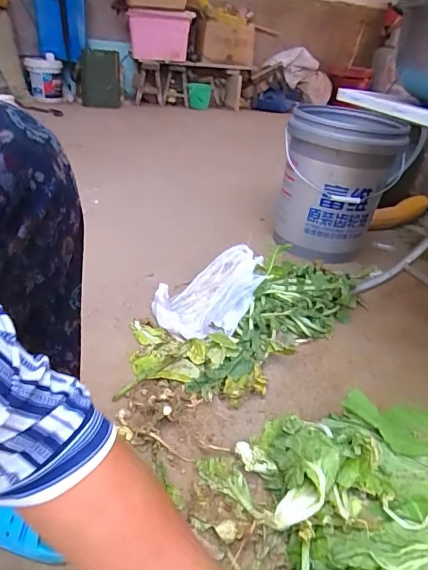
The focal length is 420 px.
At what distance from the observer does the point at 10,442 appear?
0.710 feet

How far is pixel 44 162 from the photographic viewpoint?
1.054 ft

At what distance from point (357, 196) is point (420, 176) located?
2.257 feet

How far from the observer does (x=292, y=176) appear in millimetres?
1210

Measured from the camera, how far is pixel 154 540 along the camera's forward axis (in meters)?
0.253

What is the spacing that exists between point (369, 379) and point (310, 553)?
1.350 ft

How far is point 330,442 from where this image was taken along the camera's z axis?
53.5cm

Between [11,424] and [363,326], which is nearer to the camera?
[11,424]

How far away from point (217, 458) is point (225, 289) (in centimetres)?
39.2

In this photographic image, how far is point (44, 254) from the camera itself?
0.343m

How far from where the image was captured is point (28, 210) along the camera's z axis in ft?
1.042

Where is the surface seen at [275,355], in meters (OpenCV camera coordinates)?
(0.120, 0.146, 0.817)

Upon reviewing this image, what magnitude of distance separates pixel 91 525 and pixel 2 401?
10.2 cm

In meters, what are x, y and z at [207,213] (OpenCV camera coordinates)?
(-0.031, -0.256, 1.645)

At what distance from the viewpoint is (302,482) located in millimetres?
517

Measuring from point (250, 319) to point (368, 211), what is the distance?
21.89 inches

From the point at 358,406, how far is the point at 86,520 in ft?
1.573

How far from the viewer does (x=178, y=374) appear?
0.719m

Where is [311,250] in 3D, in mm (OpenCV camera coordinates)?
(280, -88, 1245)
